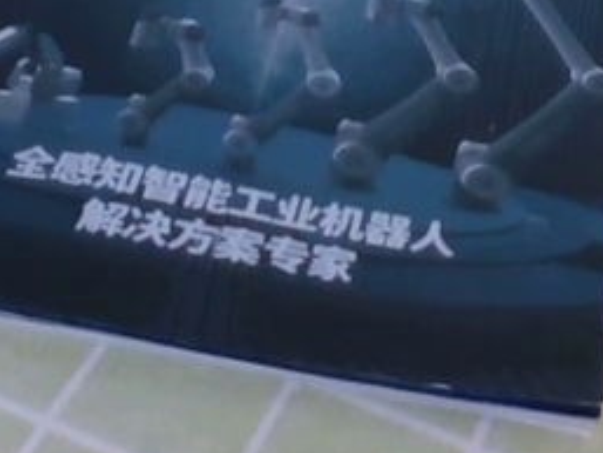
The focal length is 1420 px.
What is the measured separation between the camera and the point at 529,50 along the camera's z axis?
437 millimetres

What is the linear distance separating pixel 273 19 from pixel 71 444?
157mm

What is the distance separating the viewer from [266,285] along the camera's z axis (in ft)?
1.225

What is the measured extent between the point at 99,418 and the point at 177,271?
4.6 centimetres

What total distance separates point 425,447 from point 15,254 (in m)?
0.119

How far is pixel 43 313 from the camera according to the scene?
36.6 centimetres

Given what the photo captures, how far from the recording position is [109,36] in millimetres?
430

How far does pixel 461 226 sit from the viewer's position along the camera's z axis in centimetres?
38.9

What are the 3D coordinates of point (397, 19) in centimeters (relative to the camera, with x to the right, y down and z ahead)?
(3.0, -6.4, 44.2)

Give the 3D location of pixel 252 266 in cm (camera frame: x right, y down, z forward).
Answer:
(-1.3, 1.1, 37.7)

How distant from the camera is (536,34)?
44.2cm

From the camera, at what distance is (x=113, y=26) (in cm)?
43.4

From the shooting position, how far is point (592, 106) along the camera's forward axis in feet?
1.385

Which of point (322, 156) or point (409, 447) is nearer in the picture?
point (409, 447)

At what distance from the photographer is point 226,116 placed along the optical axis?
16.18 inches

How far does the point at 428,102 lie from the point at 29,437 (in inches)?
6.06

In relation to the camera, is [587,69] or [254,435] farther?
[587,69]

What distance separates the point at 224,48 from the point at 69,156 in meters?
0.062

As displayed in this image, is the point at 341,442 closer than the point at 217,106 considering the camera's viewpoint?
Yes

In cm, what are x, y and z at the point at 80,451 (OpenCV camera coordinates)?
(-5.3, 5.4, 34.4)

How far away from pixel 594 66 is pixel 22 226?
17.9cm
